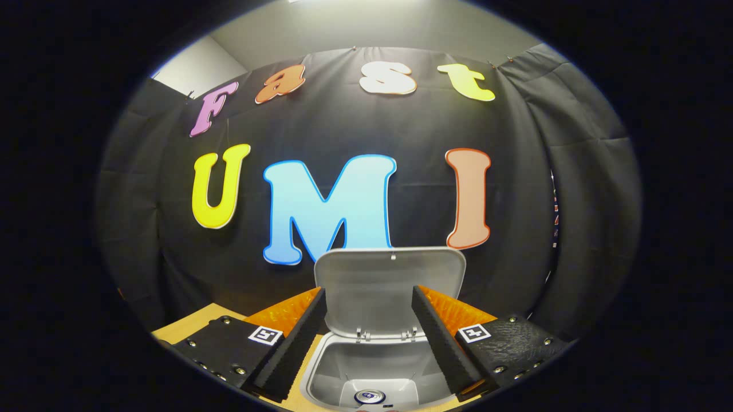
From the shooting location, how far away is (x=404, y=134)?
0.45m

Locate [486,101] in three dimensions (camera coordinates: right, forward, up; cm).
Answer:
(44.1, 44.8, 46.2)

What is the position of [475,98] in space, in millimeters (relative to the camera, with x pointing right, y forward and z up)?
(390, 450, 461)

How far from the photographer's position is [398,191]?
438 millimetres

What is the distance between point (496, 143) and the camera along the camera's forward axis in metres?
0.44

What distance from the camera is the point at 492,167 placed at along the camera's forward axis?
44.3 centimetres

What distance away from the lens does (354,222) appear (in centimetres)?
42.9

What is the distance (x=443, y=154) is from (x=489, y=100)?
0.40 meters

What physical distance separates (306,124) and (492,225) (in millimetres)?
646

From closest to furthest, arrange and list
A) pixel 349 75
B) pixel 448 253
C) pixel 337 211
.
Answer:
pixel 448 253, pixel 337 211, pixel 349 75

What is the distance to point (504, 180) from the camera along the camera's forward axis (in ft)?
1.46

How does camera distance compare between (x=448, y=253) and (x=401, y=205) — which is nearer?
(x=448, y=253)

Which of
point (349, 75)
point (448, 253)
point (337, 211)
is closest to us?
point (448, 253)

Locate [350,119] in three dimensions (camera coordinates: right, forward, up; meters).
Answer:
(-0.049, 0.456, 0.292)

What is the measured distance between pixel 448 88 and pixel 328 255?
2.262ft

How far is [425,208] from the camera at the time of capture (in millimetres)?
440

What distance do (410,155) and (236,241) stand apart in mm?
586

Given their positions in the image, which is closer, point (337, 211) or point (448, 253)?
point (448, 253)

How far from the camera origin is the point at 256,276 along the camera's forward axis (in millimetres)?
463

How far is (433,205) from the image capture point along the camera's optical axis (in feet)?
1.45

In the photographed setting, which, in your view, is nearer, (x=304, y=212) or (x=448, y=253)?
(x=448, y=253)

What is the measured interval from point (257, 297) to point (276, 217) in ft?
1.12

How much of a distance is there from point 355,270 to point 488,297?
1.896ft
